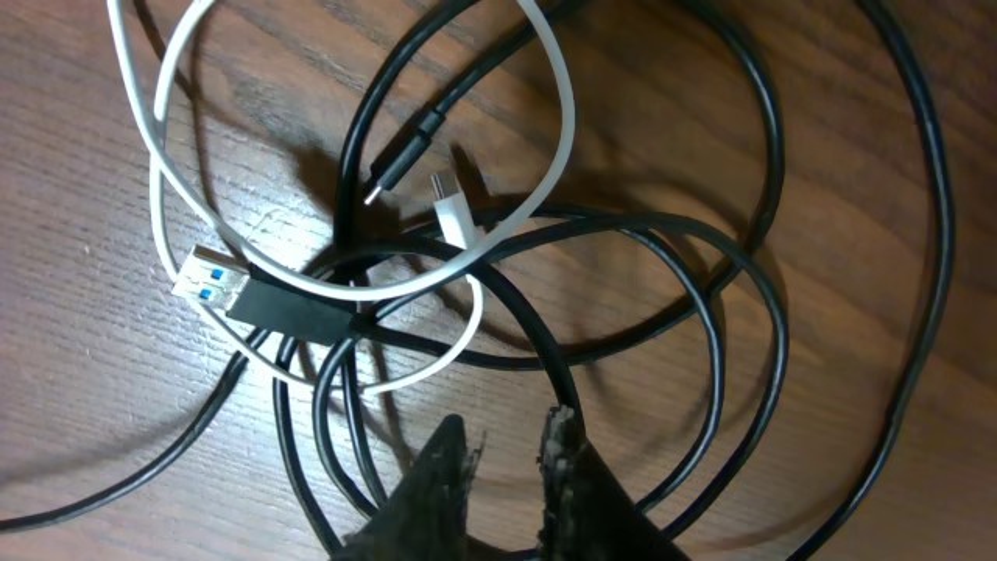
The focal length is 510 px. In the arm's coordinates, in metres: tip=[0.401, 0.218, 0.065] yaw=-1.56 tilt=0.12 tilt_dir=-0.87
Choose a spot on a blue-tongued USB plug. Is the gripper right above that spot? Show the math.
Blue-tongued USB plug: at (211, 278)
Going straight down, the gripper lands at: (475, 319)
Offset right in the picture ~ -0.069 m
Offset up in the picture ~ 0.020 m
Picture right, in the arm's axes = (cos(yaw), sin(yaw)) = (cos(-1.56), sin(-1.56)) = (0.011, -1.000)
Picture up, in the arm's axes = (-sin(yaw), cos(yaw)) = (1.000, 0.011)
Move = offset right * picture right + offset up * picture up = -0.069 * (0.011, -1.000) + 0.020 * (1.000, 0.011) = (0.019, 0.069) m
Target = tip + move = (0.401, 0.218) + (0.019, 0.069) = (0.420, 0.287) m
Distance to move = sqrt(0.019**2 + 0.069**2) = 0.072 m
Lined up (within 0.02 m)? 0.072 >= 0.02, so no
